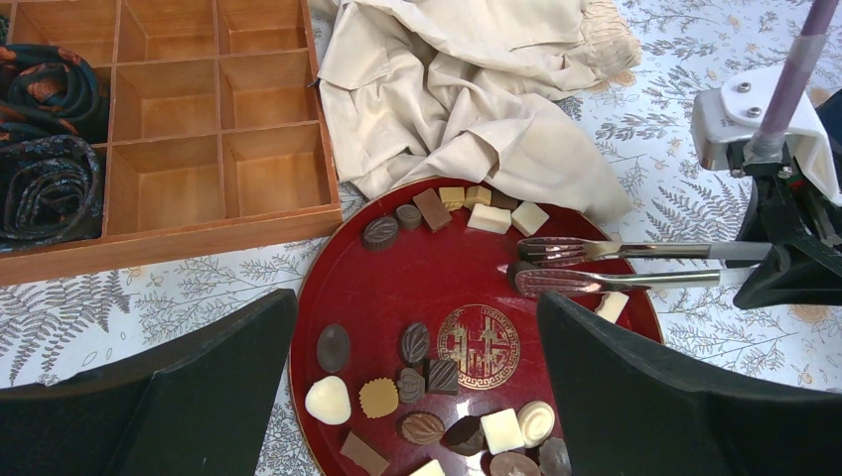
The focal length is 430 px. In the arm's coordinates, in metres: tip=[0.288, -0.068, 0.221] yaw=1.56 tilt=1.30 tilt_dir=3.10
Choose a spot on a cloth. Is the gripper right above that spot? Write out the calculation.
Cloth: at (54, 94)
Going straight down, the gripper lands at: (394, 373)
Error right in the picture ≈ -0.272 m
Error up in the picture ≈ 0.195 m
Picture right, in the arm's axes = (cos(yaw), sin(yaw)) = (cos(1.56), sin(1.56)) = (0.011, 1.000)
Picture up, in the arm's axes = (-sin(yaw), cos(yaw)) = (-1.000, 0.011)
Move = error right × picture right + error up × picture up = -0.272 × (0.011, 1.000) + 0.195 × (-1.000, 0.011) = (-0.198, -0.270) m
Target = tip + move = (0.288, -0.068) + (-0.198, -0.270) = (0.090, -0.338) m
Length of the move = √((-0.198)² + (-0.270)²) = 0.335 m
Lined up (within 0.02 m)? 0.335 ≥ 0.02, so no
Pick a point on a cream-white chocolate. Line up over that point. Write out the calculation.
Cream-white chocolate: at (490, 218)
Going straight down, the gripper lands at: (394, 373)
Error right in the picture ≈ 0.081 m
Error up in the picture ≈ 0.133 m
Picture right, in the arm's axes = (cos(yaw), sin(yaw)) = (cos(1.56), sin(1.56)) = (0.011, 1.000)
Picture up, in the arm's axes = (-sin(yaw), cos(yaw)) = (-1.000, 0.011)
Move = error right × picture right + error up × picture up = 0.081 × (0.011, 1.000) + 0.133 × (-1.000, 0.011) = (-0.132, 0.082) m
Target = tip + move = (0.288, -0.068) + (-0.132, 0.082) = (0.156, 0.014) m
Length of the move = √((-0.132)² + 0.082²) = 0.155 m
Lined up to begin with (within 0.02 m)? 0.155 ≥ 0.02, so no
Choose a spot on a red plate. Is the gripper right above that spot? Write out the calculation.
Red plate: at (434, 282)
Going straight down, the gripper lands at: (394, 373)
Error right in the picture ≈ 0.032 m
Error up in the picture ≈ 0.077 m
Picture right, in the arm's axes = (cos(yaw), sin(yaw)) = (cos(1.56), sin(1.56)) = (0.011, 1.000)
Picture up, in the arm's axes = (-sin(yaw), cos(yaw)) = (-1.000, 0.011)
Move = error right × picture right + error up × picture up = 0.032 × (0.011, 1.000) + 0.077 × (-1.000, 0.011) = (-0.077, 0.033) m
Target = tip + move = (0.288, -0.068) + (-0.077, 0.033) = (0.211, -0.035) m
Length of the move = √((-0.077)² + 0.033²) = 0.084 m
Lined up (within 0.02 m)? 0.084 ≥ 0.02, so no
